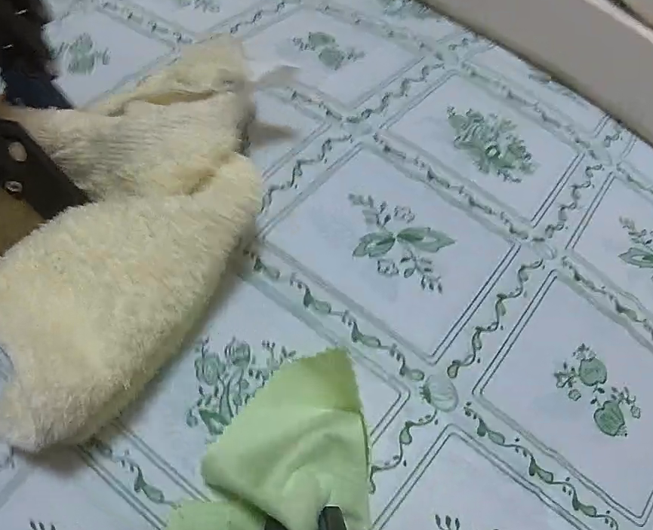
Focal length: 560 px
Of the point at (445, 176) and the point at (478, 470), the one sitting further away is the point at (445, 176).
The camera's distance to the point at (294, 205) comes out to 230 mm.
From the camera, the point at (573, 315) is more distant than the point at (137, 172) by 35 mm.
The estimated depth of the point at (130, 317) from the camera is 162 mm.
